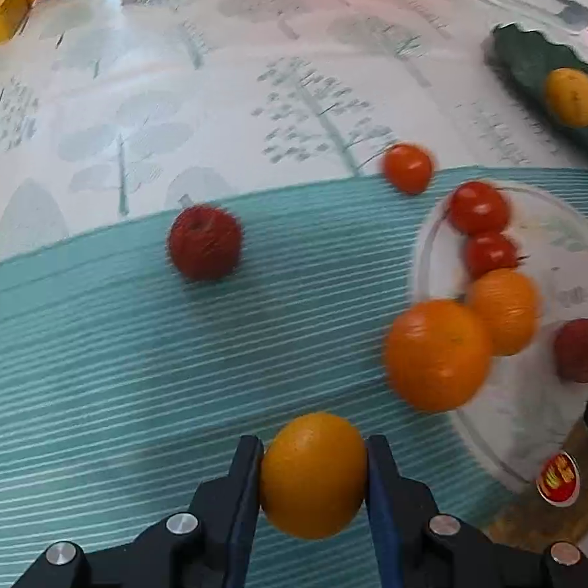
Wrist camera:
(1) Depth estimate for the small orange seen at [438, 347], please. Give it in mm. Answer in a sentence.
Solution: The estimated depth of the small orange seen at [438, 347] from the camera is 145mm.
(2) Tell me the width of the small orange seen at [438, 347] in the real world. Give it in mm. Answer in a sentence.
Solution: A gripper closing on the small orange seen at [438, 347] needs an opening of about 43mm.
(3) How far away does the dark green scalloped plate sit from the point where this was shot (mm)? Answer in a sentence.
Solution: The camera sees the dark green scalloped plate at a depth of 296mm.
